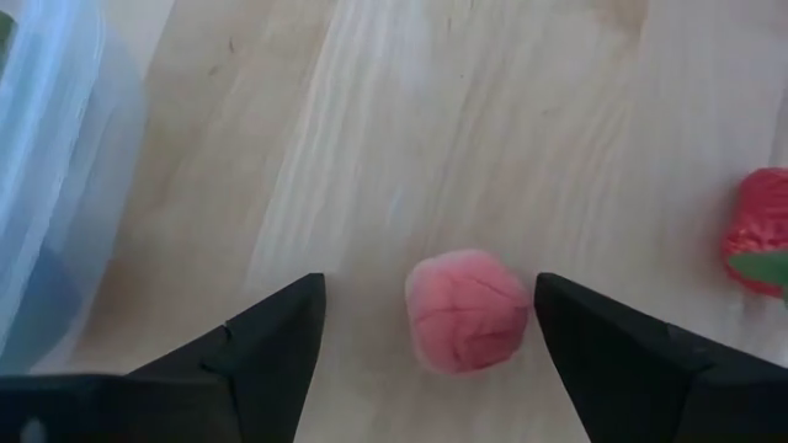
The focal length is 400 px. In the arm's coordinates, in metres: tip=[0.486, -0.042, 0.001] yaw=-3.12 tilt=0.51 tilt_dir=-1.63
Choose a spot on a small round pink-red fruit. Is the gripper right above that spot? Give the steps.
Small round pink-red fruit: at (468, 311)
Going straight down, the gripper lands at: (434, 294)
Gap right in the image ≈ 0.008 m
Gap up in the image ≈ -0.004 m
Image right, in the arm's axes = (cos(yaw), sin(yaw)) = (cos(-3.12), sin(-3.12)) = (-1.000, -0.022)
Image up, in the arm's axes = (-sin(yaw), cos(yaw)) = (0.022, -1.000)
Move = gap right · image right + gap up · image up = 0.008 · (-1.000, -0.022) + (-0.004) · (0.022, -1.000) = (-0.008, 0.004) m
Goal = tip + move = (0.486, -0.042) + (-0.008, 0.004) = (0.478, -0.038) m
Length of the move = √((-0.008)² + 0.004²) = 0.009 m
Lined up (within 0.02 m)? 0.009 < 0.02, so yes
